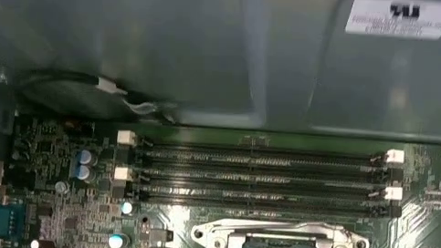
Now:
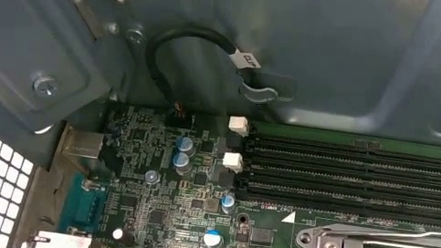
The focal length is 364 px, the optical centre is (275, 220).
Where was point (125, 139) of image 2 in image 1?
[34, 152]
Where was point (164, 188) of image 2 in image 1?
[74, 196]
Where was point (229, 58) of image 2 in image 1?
[97, 88]
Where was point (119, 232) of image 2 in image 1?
[35, 243]
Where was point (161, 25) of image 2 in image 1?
[21, 69]
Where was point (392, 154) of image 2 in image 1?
[275, 150]
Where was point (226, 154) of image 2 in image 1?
[117, 169]
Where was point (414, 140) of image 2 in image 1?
[300, 132]
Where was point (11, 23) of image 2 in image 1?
out of view
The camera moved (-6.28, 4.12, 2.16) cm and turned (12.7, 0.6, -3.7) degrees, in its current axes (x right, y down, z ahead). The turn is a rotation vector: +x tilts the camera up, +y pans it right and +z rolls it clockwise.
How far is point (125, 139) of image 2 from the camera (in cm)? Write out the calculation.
In image 1: (34, 152)
Lens distortion: small
Corrected for the turn = (34, 152) rotated by (-12.7, -0.6, 3.7) degrees = (36, 218)
Parallax in x = 36 − 125 = -89 px
Pixels from centre = 36 − 275 = -239 px
Depth = (focal length × move right − pixels from centre × move ahead) ÷ parallax = (364 × (-6.28) − (-239) × 2.16) ÷ (-89) = (-2285.92 − (-516.24)) ÷ (-89) = -1769.68 ÷ (-89) = 19.9 cm
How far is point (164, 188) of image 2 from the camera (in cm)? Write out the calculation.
In image 1: (74, 196)
Lens distortion: small
Corrected for the turn = (74, 196) rotated by (-12.7, -0.6, 3.7) degrees = (67, 264)
Parallax in x = 67 − 164 = -97 px
Pixels from centre = 67 − 275 = -208 px
Depth = (focal length × move right − pixels from centre × move ahead) ÷ parallax = (364 × (-6.28) − (-208) × 2.16) ÷ (-97) = (-2285.92 − (-449.28)) ÷ (-97) = -1836.64 ÷ (-97) = 18.9 cm
